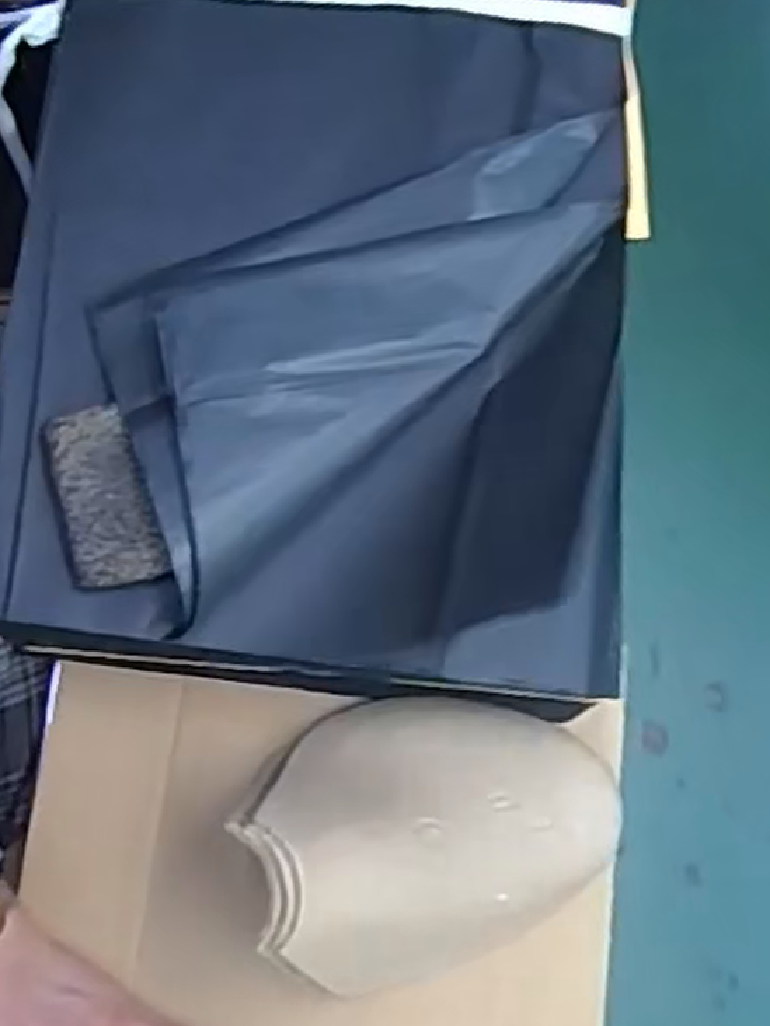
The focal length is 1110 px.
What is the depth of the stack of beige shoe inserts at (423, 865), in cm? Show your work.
Endpoints: (225, 825), (622, 825)
Real span ≈ 14.9 cm
Apparent span = 622 - 225 = 397 px
Distance = focal length × real span / apparent span = 1110 × 14.9 / 397 = 41.7 cm
